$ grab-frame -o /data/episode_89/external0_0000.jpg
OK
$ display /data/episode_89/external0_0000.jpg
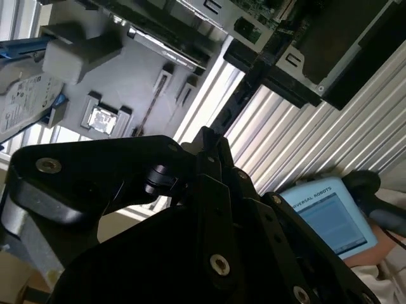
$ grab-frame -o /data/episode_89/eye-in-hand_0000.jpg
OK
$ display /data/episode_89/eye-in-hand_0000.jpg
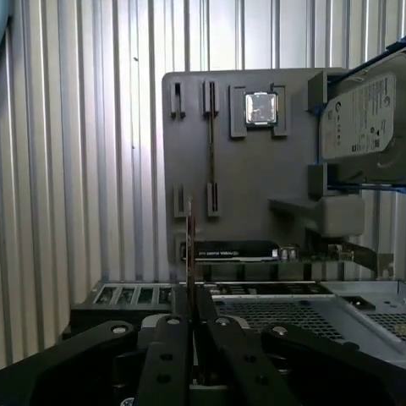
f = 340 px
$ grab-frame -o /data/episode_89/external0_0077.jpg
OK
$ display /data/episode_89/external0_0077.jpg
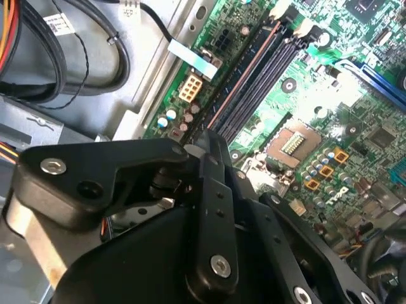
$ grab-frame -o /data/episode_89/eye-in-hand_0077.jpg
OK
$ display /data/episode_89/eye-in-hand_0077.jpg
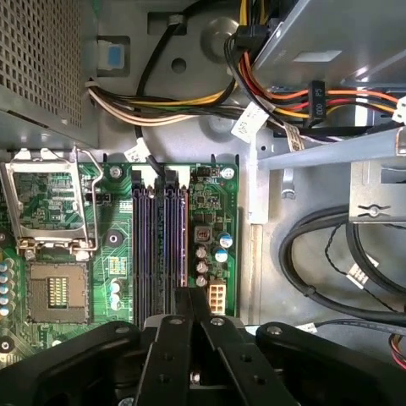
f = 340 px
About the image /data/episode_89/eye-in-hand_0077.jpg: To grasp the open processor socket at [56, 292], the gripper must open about 0.038 m.
